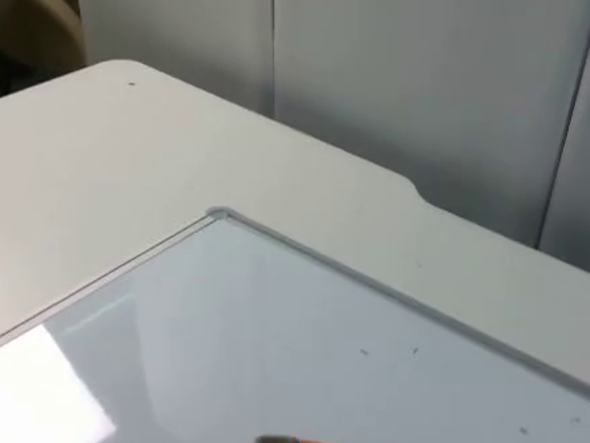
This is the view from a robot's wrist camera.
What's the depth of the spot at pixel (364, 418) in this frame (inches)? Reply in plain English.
The camera is separated from the spot at pixel (364, 418) by 23.5 in.
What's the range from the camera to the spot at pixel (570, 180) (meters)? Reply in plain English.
The spot at pixel (570, 180) is at a depth of 0.820 m.
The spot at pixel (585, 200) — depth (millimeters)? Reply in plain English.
The z-distance from the camera to the spot at pixel (585, 200) is 817 mm.
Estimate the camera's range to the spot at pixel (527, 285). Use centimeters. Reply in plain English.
Measured from the camera, the spot at pixel (527, 285) is 75.4 cm away.
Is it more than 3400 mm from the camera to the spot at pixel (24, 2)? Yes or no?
No.
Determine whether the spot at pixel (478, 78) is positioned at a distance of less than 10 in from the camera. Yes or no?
No.
